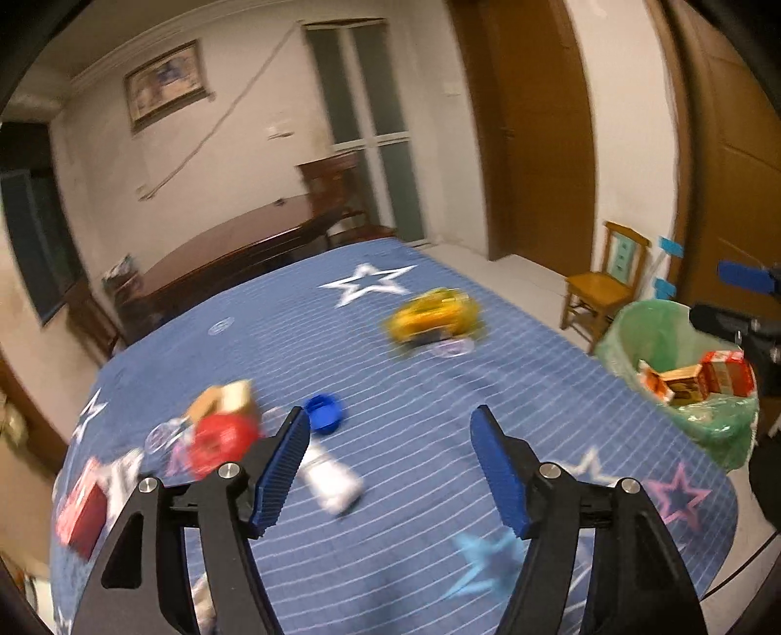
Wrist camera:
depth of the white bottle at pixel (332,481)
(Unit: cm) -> 20.0
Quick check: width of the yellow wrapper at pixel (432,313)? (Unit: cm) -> 5.7
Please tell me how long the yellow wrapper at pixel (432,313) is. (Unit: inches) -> 4.4
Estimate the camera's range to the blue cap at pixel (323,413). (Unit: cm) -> 27.2
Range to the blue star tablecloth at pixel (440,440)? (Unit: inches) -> 9.2
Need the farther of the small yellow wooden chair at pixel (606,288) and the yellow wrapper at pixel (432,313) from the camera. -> small yellow wooden chair
